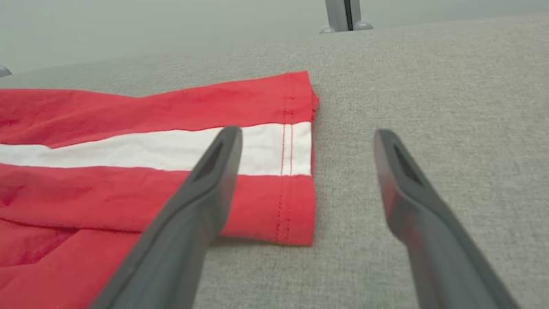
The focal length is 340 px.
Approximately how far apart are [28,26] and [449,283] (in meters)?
1.070

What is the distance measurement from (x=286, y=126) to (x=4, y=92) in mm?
215

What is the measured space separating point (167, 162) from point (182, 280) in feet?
0.430

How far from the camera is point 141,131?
0.225 meters

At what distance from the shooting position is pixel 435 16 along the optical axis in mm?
576

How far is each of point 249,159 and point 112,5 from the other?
0.716m

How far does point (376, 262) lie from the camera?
153 mm

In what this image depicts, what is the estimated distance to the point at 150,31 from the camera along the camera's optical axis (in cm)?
75.4

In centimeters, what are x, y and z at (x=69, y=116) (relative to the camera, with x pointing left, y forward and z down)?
(14.2, 24.4, -2.7)

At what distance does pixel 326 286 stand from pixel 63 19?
2.984 feet

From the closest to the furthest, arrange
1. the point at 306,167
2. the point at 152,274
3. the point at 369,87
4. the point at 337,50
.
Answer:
the point at 152,274 → the point at 306,167 → the point at 369,87 → the point at 337,50

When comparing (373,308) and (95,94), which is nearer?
(373,308)

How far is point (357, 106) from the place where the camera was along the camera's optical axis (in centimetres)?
23.5

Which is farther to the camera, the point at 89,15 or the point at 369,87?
the point at 89,15

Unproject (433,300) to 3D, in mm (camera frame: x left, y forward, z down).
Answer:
(-30, 63, 28)

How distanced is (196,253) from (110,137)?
158 mm

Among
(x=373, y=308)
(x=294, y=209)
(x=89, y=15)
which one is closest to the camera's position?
(x=373, y=308)

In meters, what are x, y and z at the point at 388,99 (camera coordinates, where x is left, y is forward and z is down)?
(-0.081, 0.233, -0.040)

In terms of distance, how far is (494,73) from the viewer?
0.229 meters

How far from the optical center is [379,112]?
22.5cm

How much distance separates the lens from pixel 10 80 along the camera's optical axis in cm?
50.8

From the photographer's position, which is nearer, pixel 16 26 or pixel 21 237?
pixel 21 237

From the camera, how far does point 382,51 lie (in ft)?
0.962
